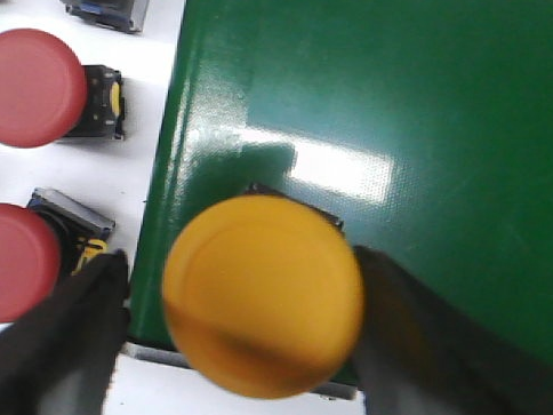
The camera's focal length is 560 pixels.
Edge to edge, the yellow mushroom-head push button at (262, 294) spans 3.8 cm.
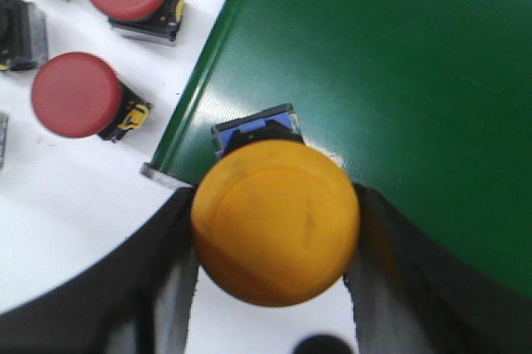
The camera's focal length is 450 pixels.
Edge to edge, the yellow button at (276, 222) spans 3.9 cm.
